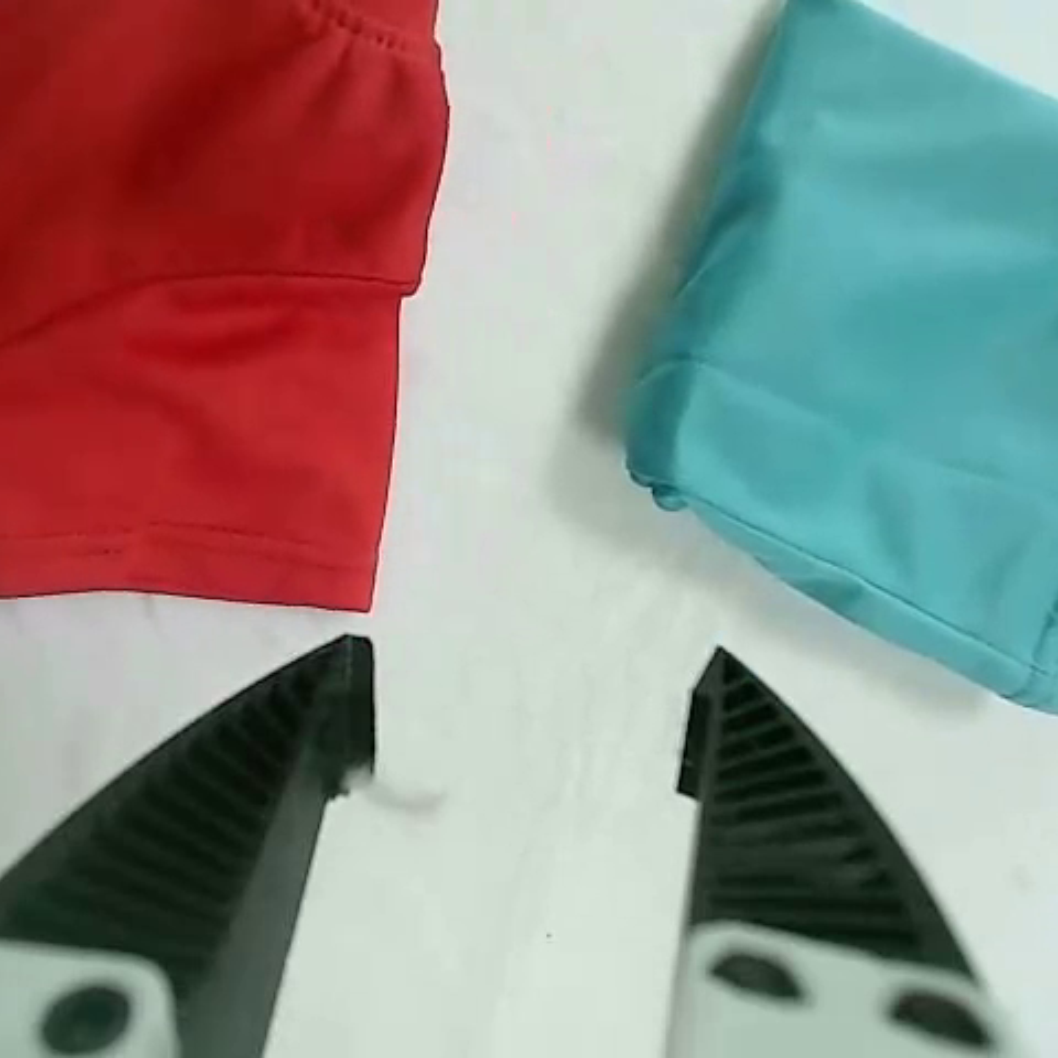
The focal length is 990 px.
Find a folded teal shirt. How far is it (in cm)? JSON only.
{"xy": [902, 364], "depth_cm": 24.6}
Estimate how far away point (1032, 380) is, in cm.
25.2
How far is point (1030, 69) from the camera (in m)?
0.262
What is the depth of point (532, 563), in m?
0.267
